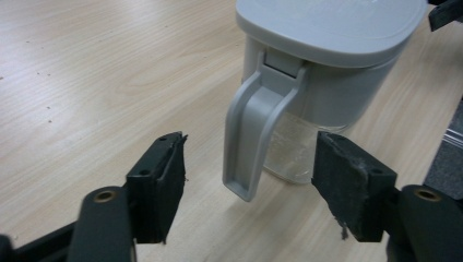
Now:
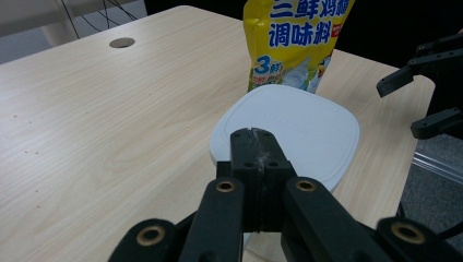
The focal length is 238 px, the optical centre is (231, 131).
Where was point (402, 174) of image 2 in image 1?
[448, 112]
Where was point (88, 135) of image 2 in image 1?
[101, 61]
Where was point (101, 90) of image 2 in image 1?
[115, 21]
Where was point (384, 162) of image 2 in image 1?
[427, 99]
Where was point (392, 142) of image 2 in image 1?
[437, 81]
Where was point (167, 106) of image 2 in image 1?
[184, 38]
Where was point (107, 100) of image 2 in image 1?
[121, 31]
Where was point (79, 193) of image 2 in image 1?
[90, 112]
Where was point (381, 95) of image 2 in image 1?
[433, 28]
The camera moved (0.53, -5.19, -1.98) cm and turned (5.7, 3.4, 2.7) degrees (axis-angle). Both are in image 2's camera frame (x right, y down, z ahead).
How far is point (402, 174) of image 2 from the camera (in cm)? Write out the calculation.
Match in image 1: (448, 112)
Lens distortion: small
Without the rotation = (448, 112) rotated by (-5.7, -3.4, -2.7) degrees = (422, 127)
Parallax in y = 127 - 174 = -47 px
Pixels from centre = 127 - 131 = -4 px
Depth = (focal length * move down - pixels from centre * move ahead) / parallax = (238 * (-5.19) - (-4) * (-1.98)) / (-47) = (-1235.22 - 7.92) / (-47) = -1243.14 / (-47) = 26.4 cm
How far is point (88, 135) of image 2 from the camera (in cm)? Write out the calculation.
Match in image 1: (101, 61)
Lens distortion: small
Without the rotation = (101, 61) rotated by (-5.7, -3.4, -2.7) degrees = (83, 91)
Parallax in y = 91 - 135 = -44 px
Pixels from centre = 91 - 131 = -40 px
Depth = (focal length * move down - pixels from centre * move ahead) / parallax = (238 * (-5.19) - (-40) * (-1.98)) / (-44) = (-1235.22 - 79.2) / (-44) = -1314.42 / (-44) = 29.9 cm
